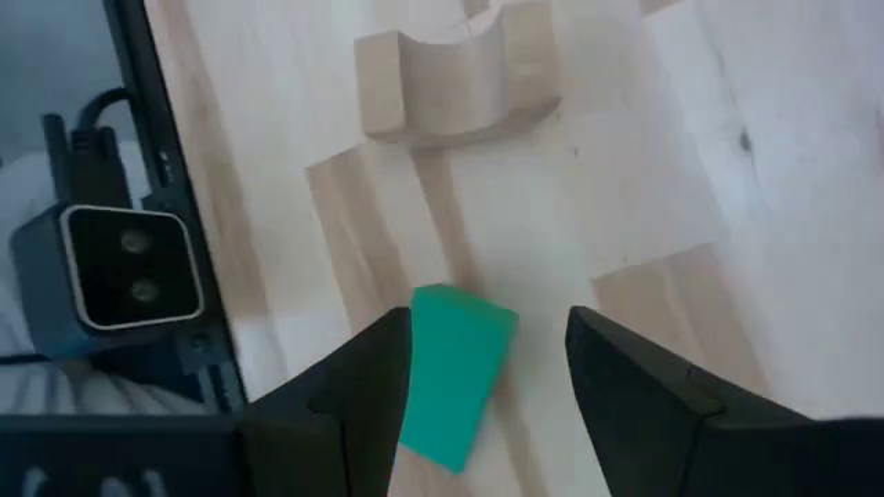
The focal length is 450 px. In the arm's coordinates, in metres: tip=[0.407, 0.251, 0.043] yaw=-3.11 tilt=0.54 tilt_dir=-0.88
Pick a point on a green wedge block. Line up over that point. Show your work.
Green wedge block: at (453, 376)
Going straight down, the gripper lands at: (511, 315)
Error right in the picture ≈ -0.018 m
Error up in the picture ≈ -0.018 m
Picture right, in the arm's axes = (cos(yaw), sin(yaw)) = (cos(-3.11), sin(-3.11)) = (-1.000, -0.032)
Picture up, in the arm's axes = (-sin(yaw), cos(yaw)) = (0.032, -1.000)
Move = error right * picture right + error up * picture up = -0.018 * (-1.000, -0.032) + (-0.018) * (0.032, -1.000) = (0.017, 0.019) m
Target = tip + move = (0.407, 0.251) + (0.017, 0.019) = (0.424, 0.270) m
Length of the move = sqrt(0.017^2 + 0.019^2) = 0.025 m
Lined up to begin with (within 0.02 m)? 0.025 >= 0.02, so no
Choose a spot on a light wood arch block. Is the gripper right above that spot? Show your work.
Light wood arch block: at (456, 76)
Going straight down, the gripper lands at: (511, 315)
Error right in the picture ≈ -0.014 m
Error up in the picture ≈ 0.070 m
Picture right, in the arm's axes = (cos(yaw), sin(yaw)) = (cos(-3.11), sin(-3.11)) = (-1.000, -0.032)
Picture up, in the arm's axes = (-sin(yaw), cos(yaw)) = (0.032, -1.000)
Move = error right * picture right + error up * picture up = -0.014 * (-1.000, -0.032) + 0.070 * (0.032, -1.000) = (0.016, -0.070) m
Target = tip + move = (0.407, 0.251) + (0.016, -0.070) = (0.423, 0.181) m
Length of the move = sqrt(0.016^2 + (-0.070)^2) = 0.072 m
Lined up (within 0.02 m)? 0.072 >= 0.02, so no
